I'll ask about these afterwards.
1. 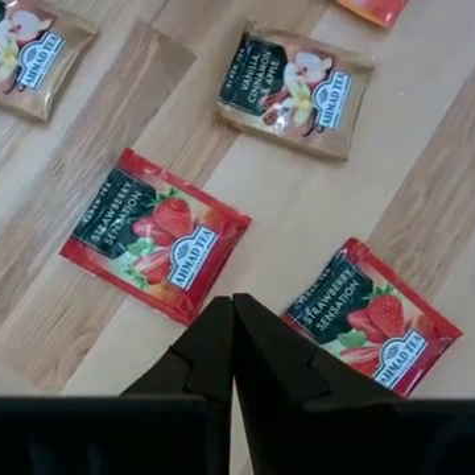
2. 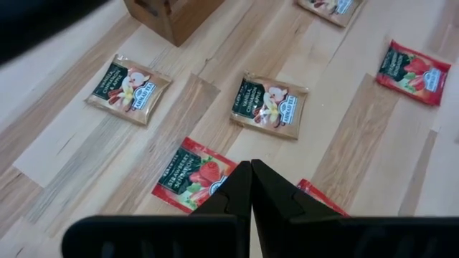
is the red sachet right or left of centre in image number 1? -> left
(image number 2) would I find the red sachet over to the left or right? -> right
